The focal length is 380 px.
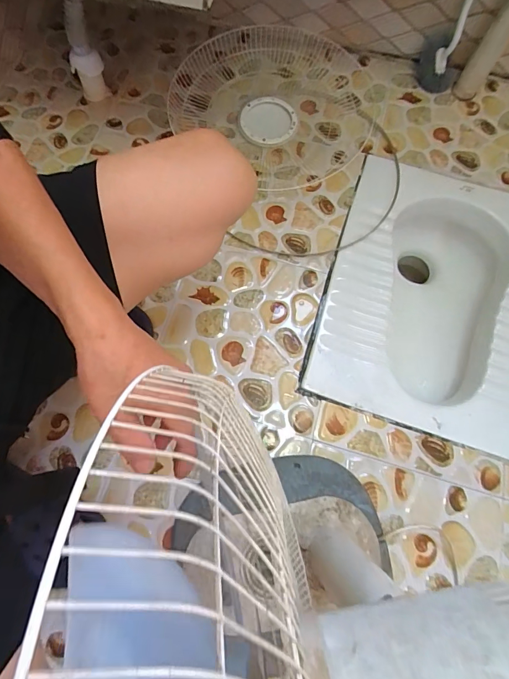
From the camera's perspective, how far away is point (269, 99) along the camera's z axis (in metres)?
0.79

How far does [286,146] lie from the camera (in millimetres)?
771

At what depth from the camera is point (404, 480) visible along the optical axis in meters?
0.63

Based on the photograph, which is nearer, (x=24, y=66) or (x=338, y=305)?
(x=338, y=305)

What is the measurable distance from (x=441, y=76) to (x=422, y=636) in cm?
101.1

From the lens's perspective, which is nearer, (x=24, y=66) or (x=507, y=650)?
(x=507, y=650)

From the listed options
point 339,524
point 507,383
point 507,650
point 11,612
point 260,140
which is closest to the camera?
point 507,650

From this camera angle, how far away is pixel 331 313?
70.9cm

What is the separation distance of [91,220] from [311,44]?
0.73m

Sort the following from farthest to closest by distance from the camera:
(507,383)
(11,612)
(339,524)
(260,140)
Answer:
(260,140), (507,383), (339,524), (11,612)

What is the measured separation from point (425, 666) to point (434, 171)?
0.83 metres

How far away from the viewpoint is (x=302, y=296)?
70.5cm

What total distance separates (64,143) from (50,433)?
2.005ft

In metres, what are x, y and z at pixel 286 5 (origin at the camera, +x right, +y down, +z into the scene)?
(0.073, -0.771, 0.804)

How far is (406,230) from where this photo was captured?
88.0 cm

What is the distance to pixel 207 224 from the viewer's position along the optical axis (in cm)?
38.1

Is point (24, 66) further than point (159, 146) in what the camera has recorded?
Yes

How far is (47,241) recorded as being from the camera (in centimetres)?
25.7

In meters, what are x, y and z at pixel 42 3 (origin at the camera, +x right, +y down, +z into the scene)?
(-0.506, -0.808, 0.798)

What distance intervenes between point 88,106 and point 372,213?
0.68 meters

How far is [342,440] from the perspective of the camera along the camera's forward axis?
2.111 ft

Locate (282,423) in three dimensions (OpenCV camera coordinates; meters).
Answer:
(0.043, 0.132, 0.650)

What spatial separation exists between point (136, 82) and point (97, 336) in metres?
0.84
